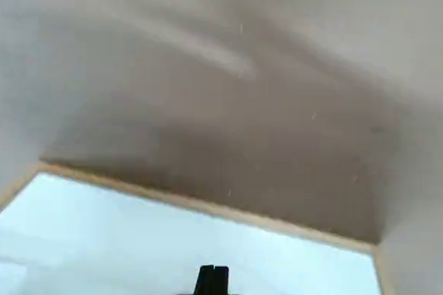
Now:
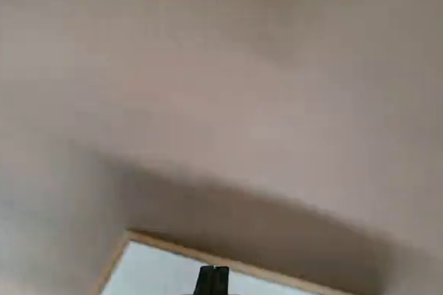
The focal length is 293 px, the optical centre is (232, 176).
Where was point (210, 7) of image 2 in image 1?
out of view
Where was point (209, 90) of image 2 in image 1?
out of view
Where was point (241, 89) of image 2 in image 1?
out of view
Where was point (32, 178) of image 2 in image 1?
out of view
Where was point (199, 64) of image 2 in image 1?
out of view
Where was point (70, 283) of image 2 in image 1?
out of view
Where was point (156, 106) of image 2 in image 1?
out of view
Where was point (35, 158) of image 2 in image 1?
out of view
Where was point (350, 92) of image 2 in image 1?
out of view
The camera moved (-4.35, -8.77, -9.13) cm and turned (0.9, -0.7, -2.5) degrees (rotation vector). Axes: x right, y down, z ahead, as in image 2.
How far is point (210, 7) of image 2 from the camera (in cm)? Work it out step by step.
In image 1: out of view, so can't triangulate
Depth ≈ 18.9 cm
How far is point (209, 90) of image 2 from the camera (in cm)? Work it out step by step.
In image 1: out of view, so can't triangulate
Depth ≈ 22.5 cm
